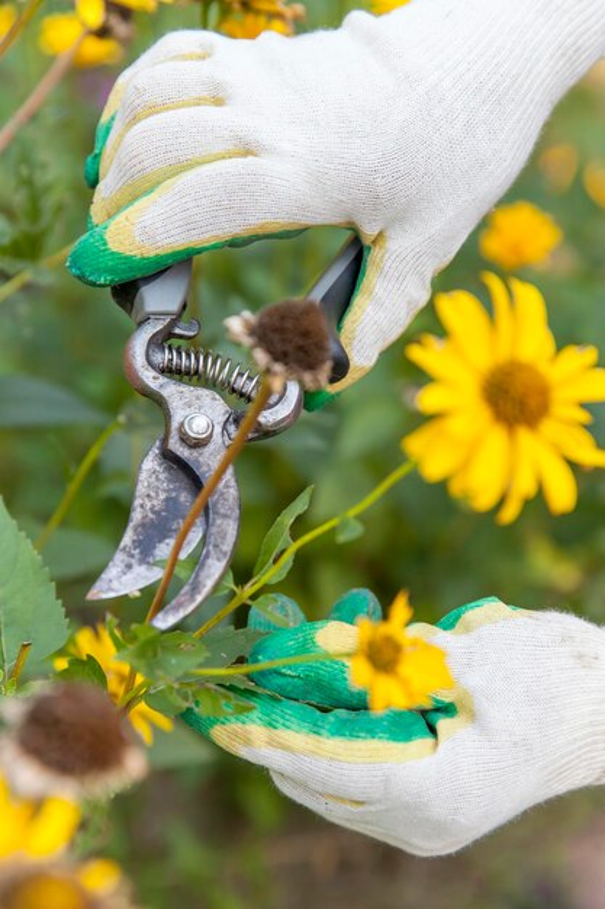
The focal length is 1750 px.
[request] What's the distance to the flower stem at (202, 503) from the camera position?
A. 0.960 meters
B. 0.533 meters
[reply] B
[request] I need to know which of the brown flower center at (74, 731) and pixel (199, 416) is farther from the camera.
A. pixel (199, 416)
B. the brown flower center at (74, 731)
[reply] A
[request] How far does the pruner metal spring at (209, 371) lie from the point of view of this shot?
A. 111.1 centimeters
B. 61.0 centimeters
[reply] B
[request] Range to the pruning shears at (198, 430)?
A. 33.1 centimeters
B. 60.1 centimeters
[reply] B
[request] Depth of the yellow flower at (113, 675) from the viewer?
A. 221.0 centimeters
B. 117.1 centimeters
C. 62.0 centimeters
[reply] C
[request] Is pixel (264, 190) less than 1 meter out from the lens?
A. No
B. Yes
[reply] B
